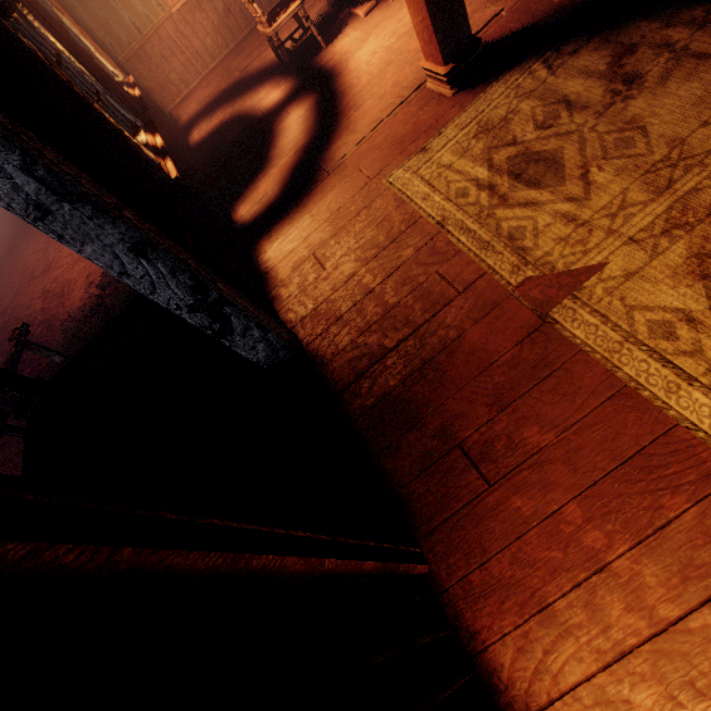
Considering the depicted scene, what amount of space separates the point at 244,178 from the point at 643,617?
4.75m

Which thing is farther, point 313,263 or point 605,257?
point 313,263

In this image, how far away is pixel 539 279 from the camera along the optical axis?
2.21 meters

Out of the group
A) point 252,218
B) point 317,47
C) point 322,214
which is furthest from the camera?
point 317,47

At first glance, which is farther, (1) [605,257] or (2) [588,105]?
(2) [588,105]

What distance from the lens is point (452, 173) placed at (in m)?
2.89

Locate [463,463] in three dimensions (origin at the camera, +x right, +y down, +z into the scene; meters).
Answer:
(0.54, 0.54, 2.00)

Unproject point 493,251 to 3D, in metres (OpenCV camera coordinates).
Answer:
(0.84, -0.63, 2.43)

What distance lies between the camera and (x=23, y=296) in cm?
940

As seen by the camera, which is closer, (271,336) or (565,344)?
(565,344)

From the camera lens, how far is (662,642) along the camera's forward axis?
4.60 feet

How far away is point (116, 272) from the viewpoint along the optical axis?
6.60 ft

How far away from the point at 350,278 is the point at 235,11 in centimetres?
605

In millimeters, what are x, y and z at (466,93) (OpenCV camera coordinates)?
(888, -2093, 3241)

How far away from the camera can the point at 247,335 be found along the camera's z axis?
8.64 feet

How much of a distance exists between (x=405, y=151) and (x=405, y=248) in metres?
1.02

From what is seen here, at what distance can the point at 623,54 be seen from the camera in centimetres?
258

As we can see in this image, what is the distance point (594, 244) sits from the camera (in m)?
2.14

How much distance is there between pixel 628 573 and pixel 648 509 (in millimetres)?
260

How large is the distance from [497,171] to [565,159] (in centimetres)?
41

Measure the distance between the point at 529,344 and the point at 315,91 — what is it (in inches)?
158

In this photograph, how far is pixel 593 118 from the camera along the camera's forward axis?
8.18ft

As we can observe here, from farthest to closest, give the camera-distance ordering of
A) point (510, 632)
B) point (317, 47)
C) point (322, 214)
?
1. point (317, 47)
2. point (322, 214)
3. point (510, 632)
